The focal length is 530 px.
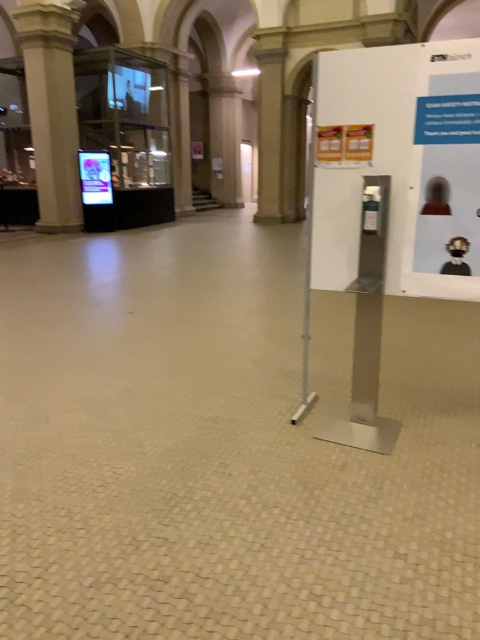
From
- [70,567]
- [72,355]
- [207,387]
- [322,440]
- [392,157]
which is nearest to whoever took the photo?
[70,567]

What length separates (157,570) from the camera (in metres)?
1.89

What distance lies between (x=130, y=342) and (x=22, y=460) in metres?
1.80

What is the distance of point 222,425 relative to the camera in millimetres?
2980

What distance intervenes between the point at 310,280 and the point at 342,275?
0.18 m

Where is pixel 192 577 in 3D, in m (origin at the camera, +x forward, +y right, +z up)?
(1.86, -0.16, -0.92)

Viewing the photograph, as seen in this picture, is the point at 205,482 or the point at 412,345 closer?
the point at 205,482

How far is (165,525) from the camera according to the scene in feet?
6.98

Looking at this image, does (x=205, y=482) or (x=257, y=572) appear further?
(x=205, y=482)

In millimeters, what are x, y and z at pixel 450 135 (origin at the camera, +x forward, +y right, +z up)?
(2508, 997, 841)

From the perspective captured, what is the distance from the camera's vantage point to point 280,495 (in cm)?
233

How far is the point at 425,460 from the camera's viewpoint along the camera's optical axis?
2592 mm

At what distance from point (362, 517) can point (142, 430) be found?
129cm

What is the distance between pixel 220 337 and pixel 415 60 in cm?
260

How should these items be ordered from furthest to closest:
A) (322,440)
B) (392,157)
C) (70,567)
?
(322,440), (392,157), (70,567)

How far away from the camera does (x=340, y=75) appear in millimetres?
2666

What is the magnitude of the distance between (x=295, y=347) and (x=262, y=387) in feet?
2.64

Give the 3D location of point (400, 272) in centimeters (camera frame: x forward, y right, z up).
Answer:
(275, 83, 21)

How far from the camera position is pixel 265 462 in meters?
2.59

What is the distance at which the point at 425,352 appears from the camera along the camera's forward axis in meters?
4.11

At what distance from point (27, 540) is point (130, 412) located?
1130 mm

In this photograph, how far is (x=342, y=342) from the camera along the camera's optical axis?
4328mm

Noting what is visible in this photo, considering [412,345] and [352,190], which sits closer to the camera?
[352,190]
